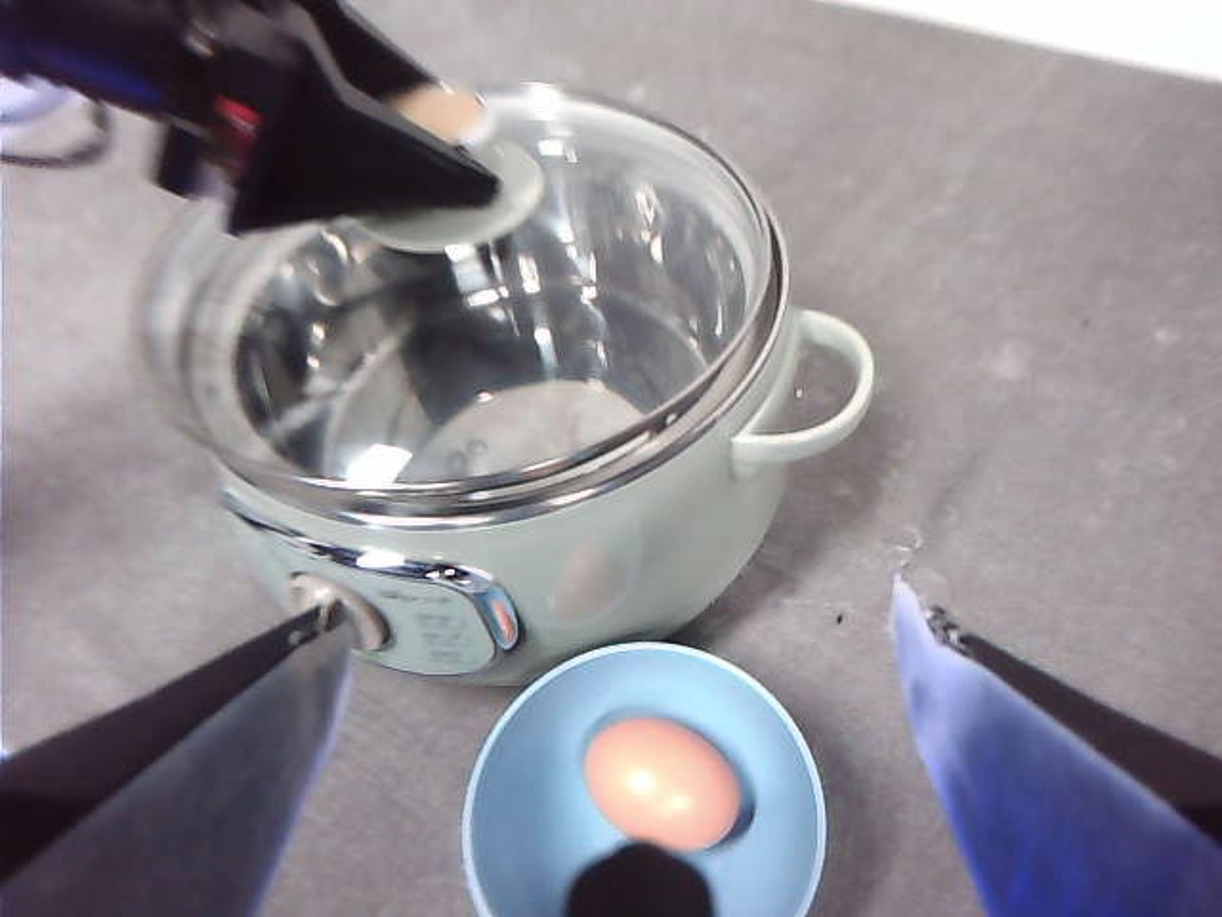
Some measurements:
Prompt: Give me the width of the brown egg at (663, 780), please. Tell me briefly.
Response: Maybe 0.061m.

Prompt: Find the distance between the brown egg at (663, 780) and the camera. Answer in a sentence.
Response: I'd estimate 0.312m.

